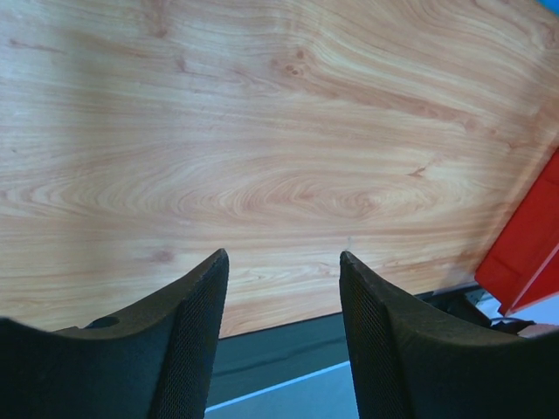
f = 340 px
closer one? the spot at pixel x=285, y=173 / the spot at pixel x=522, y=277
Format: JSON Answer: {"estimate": "spot at pixel x=285, y=173"}
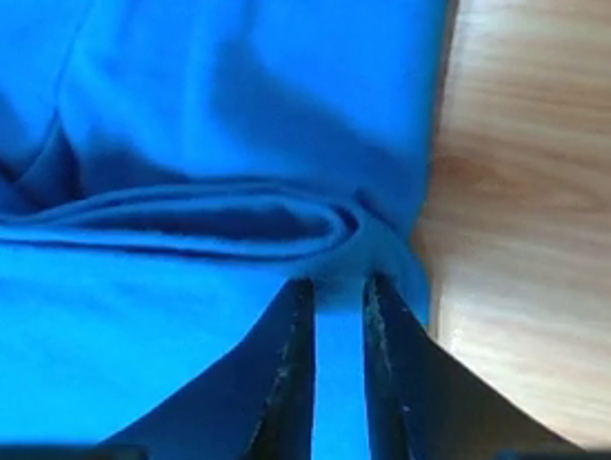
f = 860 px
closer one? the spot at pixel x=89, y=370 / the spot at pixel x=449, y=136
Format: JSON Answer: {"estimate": "spot at pixel x=449, y=136"}
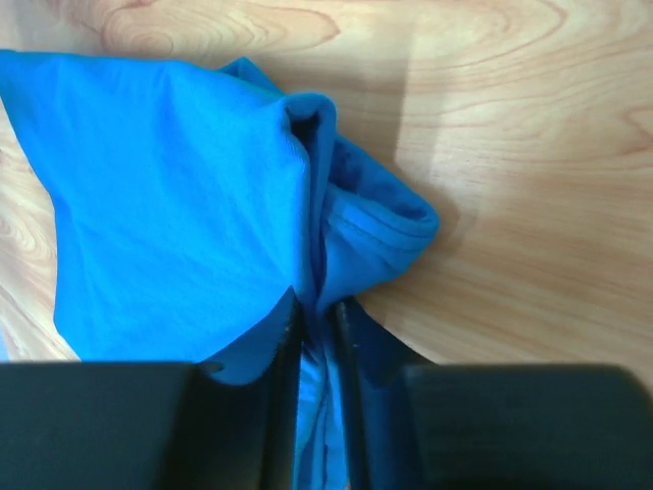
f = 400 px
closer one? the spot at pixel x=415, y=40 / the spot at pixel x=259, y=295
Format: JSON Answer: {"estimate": "spot at pixel x=415, y=40"}
